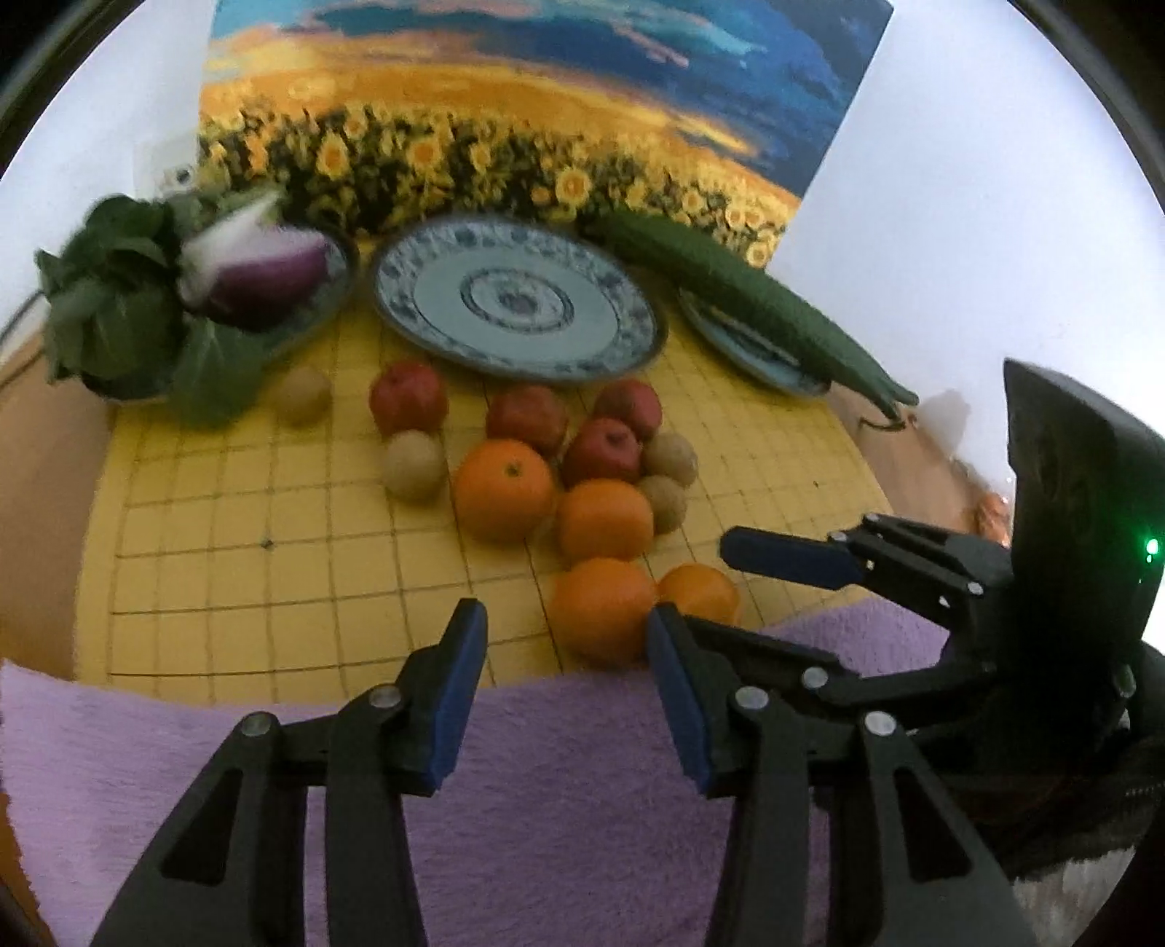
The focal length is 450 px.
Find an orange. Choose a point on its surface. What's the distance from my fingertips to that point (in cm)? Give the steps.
Where the fingertips would meet: at (561, 612), depth: about 13.1 cm
Orange: at (503, 488), depth: about 14.3 cm
Ahead = object depth - fingertip depth = 14.3 - 13.1 = 1.2 cm
Right of the fingertips: about -1.9 cm
Down from the fingertips: about -3.7 cm
Straight-line distance = sqrt(ahead^2 + right^2 + down^2) = sqrt(1.2^2 + (-1.9)^2 + (-3.7)^2) = 4.3 cm
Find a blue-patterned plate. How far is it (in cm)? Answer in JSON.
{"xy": [503, 297], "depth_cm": 24.0}
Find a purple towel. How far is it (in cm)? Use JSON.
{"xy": [568, 830], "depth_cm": 10.7}
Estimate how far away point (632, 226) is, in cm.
26.5
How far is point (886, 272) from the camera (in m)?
0.32
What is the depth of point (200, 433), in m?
0.14
